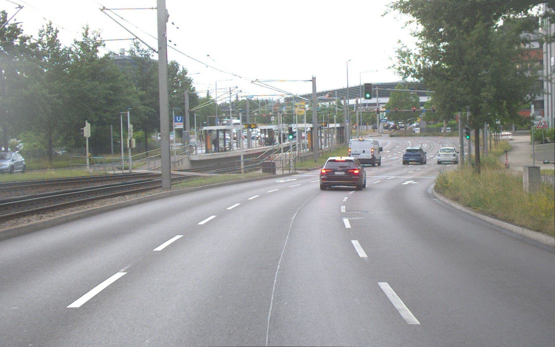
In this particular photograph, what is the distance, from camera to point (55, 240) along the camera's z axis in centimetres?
1730

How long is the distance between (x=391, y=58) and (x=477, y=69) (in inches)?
172

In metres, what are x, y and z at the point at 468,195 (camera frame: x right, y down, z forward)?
(6.21, 0.82, 31.95)

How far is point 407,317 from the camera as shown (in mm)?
9468

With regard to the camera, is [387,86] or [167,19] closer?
[167,19]

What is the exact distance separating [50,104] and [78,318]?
70.8 metres

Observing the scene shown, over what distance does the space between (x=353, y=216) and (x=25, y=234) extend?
31.1 feet

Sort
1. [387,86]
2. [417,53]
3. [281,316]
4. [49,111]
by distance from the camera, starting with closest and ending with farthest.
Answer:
[281,316] < [417,53] < [387,86] < [49,111]

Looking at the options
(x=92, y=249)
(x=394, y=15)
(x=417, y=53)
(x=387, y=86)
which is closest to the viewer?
(x=92, y=249)

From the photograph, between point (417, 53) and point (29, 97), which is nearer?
point (417, 53)

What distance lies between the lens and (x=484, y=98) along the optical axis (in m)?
35.3

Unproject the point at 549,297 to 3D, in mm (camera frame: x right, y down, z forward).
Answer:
(3001, 1390, 10866)

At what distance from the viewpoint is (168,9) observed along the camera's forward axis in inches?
1519

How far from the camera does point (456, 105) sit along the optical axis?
3601 cm

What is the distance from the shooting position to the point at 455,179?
36273 mm

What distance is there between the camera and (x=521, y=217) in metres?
21.3

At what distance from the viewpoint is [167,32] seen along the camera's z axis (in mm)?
38646

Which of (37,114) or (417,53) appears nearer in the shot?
(417,53)

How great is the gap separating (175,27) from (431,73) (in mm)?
10151

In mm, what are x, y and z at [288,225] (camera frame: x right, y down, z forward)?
(278, 1192, 21220)

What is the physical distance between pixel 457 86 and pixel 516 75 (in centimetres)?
212

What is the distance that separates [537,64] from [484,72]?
1.92m

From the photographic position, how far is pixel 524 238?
18.8m
